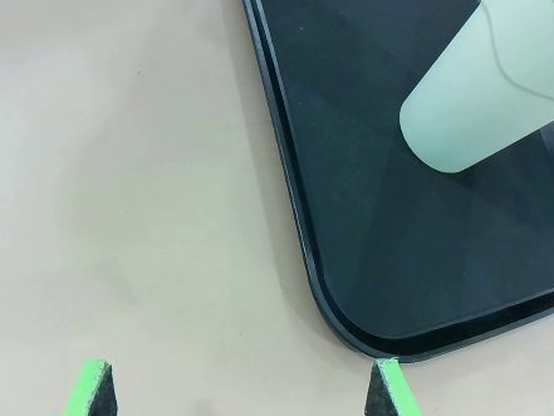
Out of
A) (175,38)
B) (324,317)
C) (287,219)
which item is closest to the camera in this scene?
(324,317)

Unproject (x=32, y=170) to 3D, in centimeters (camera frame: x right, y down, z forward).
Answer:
(-14.6, -2.5, 24.4)

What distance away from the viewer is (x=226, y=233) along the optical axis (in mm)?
261

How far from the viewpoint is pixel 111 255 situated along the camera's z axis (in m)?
0.241

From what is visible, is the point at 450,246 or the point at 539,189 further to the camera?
the point at 539,189

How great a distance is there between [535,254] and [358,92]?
0.183 meters

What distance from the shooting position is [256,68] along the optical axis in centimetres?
30.4

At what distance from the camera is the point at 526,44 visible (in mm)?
186

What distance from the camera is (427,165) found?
0.308 m

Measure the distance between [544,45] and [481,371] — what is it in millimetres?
207

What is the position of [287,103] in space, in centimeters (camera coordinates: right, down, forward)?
(0.7, -6.9, 29.4)

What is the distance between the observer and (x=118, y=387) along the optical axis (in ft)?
0.719

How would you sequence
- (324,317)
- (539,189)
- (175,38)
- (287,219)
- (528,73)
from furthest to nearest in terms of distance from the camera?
(539,189) → (175,38) → (287,219) → (324,317) → (528,73)

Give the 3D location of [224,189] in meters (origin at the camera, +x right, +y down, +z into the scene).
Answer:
(-0.031, -0.011, 0.270)

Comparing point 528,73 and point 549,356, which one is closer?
point 528,73

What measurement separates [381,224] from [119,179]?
16.2cm

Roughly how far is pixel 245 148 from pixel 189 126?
0.038 metres

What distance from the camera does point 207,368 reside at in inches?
9.22

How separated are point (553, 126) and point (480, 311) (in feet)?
0.639

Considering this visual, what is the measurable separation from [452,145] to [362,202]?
0.232 feet

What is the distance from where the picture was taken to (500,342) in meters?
0.281

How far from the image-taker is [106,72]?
276 millimetres

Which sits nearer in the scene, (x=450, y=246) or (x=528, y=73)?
(x=528, y=73)
